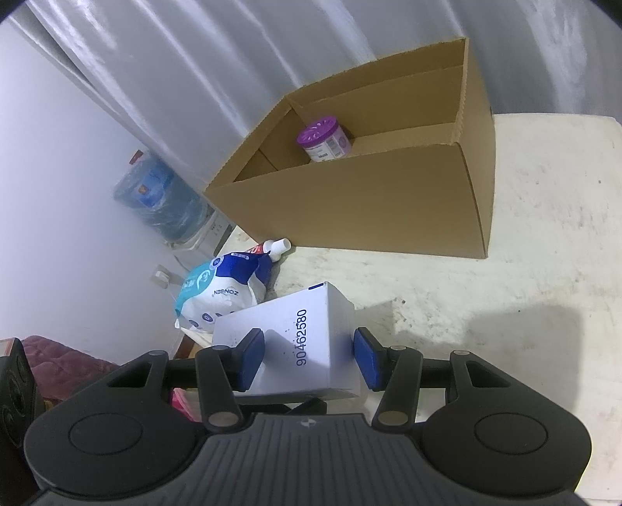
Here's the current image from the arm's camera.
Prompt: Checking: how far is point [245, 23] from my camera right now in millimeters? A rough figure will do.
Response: ~447 millimeters.

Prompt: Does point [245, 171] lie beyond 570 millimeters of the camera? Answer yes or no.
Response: No.

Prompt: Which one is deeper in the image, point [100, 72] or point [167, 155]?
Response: Point [167, 155].

